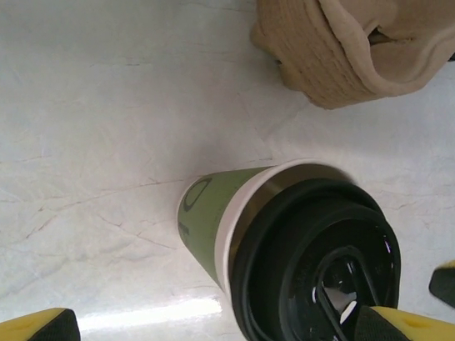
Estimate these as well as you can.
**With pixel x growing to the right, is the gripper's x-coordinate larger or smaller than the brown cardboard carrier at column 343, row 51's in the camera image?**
smaller

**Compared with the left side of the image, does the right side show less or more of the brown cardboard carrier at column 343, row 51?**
more

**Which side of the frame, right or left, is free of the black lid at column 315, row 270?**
left

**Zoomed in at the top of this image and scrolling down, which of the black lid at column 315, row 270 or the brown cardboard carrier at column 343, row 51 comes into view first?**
the brown cardboard carrier

